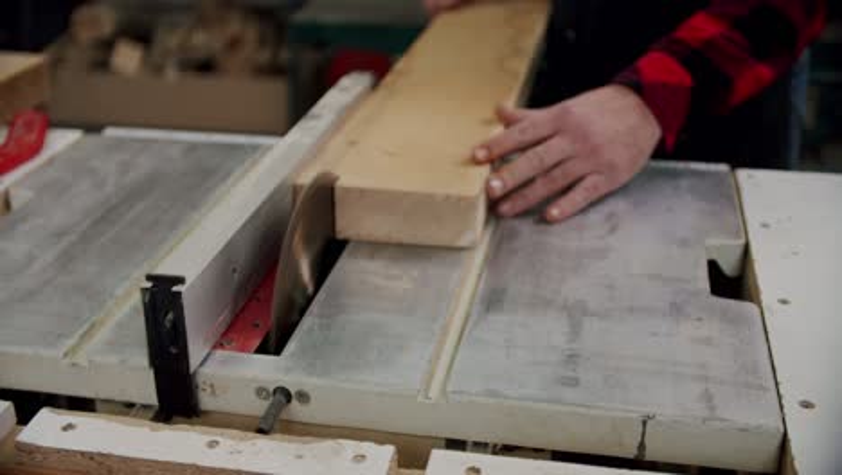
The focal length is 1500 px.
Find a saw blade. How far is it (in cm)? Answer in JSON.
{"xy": [303, 258], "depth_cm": 132.2}
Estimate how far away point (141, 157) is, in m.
1.598
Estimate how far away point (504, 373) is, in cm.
118.7
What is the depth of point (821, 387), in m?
1.178
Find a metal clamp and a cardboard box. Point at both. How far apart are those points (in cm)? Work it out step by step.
Metal clamp: at (170, 346), depth ≈ 118.8 cm
Cardboard box: at (170, 101), depth ≈ 310.4 cm
Offset across the image ≈ 48.6 cm
Depth offset = 310.4 − 118.8 = 191.6 cm
Total distance = √(offset across the image² + depth offset²) = √(48.6² + 191.6²) = 197.7 cm
